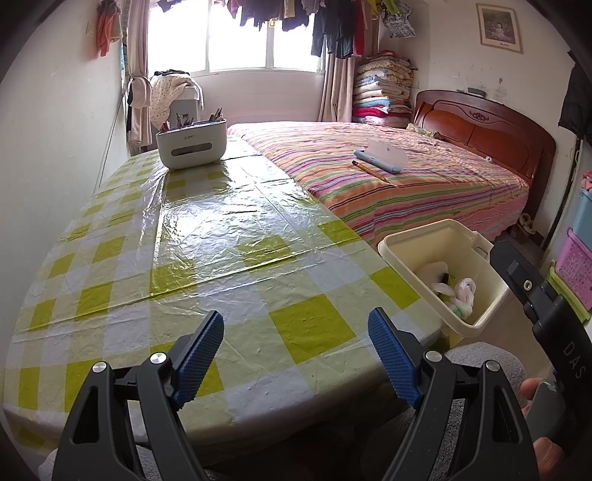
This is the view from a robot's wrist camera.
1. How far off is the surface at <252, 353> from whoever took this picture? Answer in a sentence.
Seen from the camera, the surface at <252, 353> lies at a depth of 6.4in.
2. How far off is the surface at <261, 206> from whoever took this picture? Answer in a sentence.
Seen from the camera, the surface at <261, 206> lies at a depth of 14.2in.
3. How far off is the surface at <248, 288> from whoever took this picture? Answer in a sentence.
Seen from the camera, the surface at <248, 288> lies at a depth of 8.6in.
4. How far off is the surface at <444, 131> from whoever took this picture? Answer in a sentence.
Seen from the camera, the surface at <444, 131> lies at a depth of 66.7in.
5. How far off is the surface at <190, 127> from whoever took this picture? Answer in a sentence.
Seen from the camera, the surface at <190, 127> lies at a depth of 19.6in.
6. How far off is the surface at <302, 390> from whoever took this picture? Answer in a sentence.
Seen from the camera, the surface at <302, 390> lies at a depth of 5.5in.
